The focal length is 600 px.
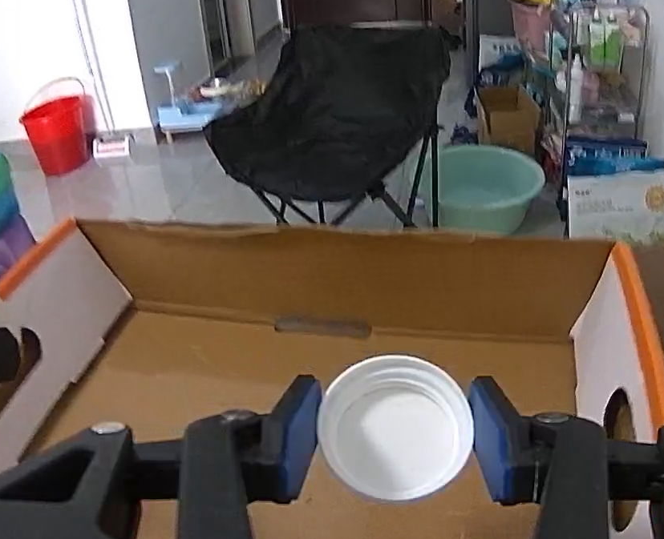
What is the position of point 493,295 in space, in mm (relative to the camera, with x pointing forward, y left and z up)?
(310, -86, -14)

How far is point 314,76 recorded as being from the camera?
5.051 ft

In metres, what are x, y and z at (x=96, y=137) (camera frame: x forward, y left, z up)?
(2.678, 1.145, 0.622)

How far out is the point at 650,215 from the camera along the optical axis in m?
1.360

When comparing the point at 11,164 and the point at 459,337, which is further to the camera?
the point at 11,164

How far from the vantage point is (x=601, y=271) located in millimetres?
284

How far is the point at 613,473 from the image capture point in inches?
3.31

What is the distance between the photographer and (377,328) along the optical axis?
1.122 ft

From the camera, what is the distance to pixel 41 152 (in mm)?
2498

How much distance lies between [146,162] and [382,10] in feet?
8.218

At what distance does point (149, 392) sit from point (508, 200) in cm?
146.1

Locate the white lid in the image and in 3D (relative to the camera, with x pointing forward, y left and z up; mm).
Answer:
(396, 437), at (135, -15, -39)

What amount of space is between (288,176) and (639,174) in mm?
875

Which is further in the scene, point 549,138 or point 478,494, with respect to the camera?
point 549,138

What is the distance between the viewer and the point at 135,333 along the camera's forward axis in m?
0.365

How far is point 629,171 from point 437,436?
1.540 metres

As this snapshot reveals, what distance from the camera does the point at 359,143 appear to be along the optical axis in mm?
1423

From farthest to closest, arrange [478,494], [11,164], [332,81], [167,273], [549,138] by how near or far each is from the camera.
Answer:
[11,164] > [549,138] > [332,81] > [167,273] > [478,494]
